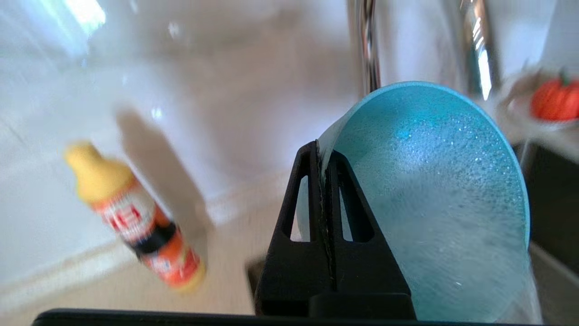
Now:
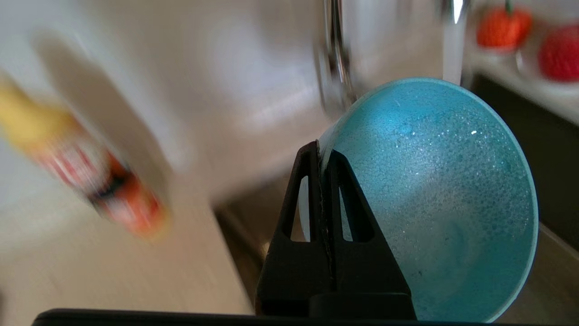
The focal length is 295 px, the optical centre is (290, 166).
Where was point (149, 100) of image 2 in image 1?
[200, 161]
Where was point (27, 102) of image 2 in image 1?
[99, 160]
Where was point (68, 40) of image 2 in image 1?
[142, 110]
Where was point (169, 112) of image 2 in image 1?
[216, 173]
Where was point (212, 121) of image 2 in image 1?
[254, 182]
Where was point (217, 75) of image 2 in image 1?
[262, 141]
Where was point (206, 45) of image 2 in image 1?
[254, 115]
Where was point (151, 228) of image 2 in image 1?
[184, 282]
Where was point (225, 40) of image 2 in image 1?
[271, 111]
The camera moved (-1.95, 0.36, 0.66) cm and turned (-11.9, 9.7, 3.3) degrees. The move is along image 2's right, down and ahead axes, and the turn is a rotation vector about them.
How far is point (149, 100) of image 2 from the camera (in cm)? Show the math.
In image 1: (200, 161)
Lens distortion: small
Without the rotation = (200, 161) rotated by (11.9, -9.7, -3.3) degrees = (137, 103)
Parallax in x = 137 − 149 = -12 px
Pixels from centre = 137 − 290 = -153 px
Depth = (focal length × move right − pixels from centre × move ahead) ÷ parallax = (295 × (-1.95) − (-153) × 0.66) ÷ (-12) = (-575.25 − (-100.98)) ÷ (-12) = -474.27 ÷ (-12) = 39.5 cm
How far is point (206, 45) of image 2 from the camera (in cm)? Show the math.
In image 1: (254, 115)
Lens distortion: small
Without the rotation = (254, 115) rotated by (11.9, -9.7, -3.3) degrees = (193, 49)
Parallax in x = 193 − 206 = -13 px
Pixels from centre = 193 − 290 = -97 px
Depth = (focal length × move right − pixels from centre × move ahead) ÷ parallax = (295 × (-1.95) − (-97) × 0.66) ÷ (-13) = (-575.25 − (-64.02)) ÷ (-13) = -511.23 ÷ (-13) = 39.3 cm
